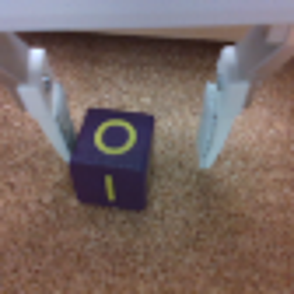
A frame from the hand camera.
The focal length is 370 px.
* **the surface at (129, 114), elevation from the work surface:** 3 centimetres.
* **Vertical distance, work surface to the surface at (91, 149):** 3 centimetres.
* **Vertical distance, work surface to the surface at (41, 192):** 0 centimetres.
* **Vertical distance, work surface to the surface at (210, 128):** 3 centimetres.
